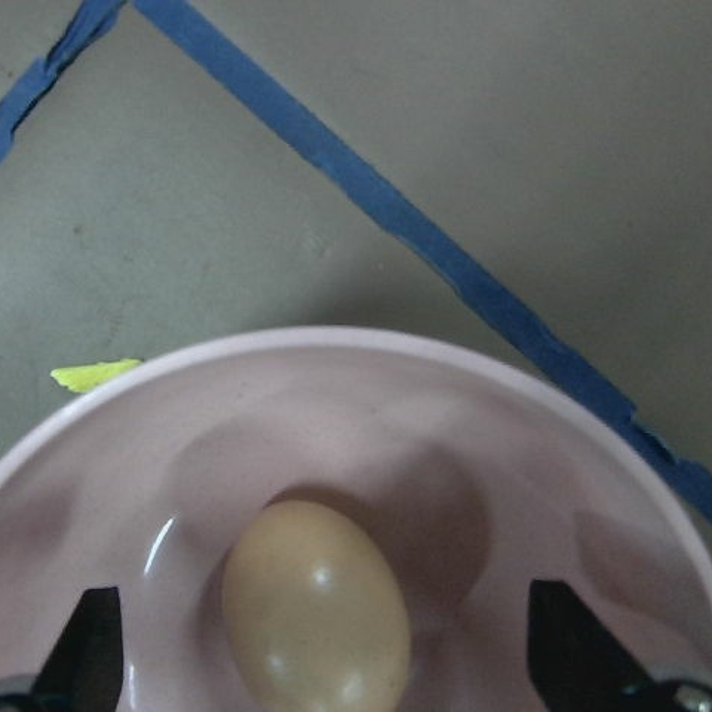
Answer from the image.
The gap between the jaw tips and the egg is about 0.007 metres.
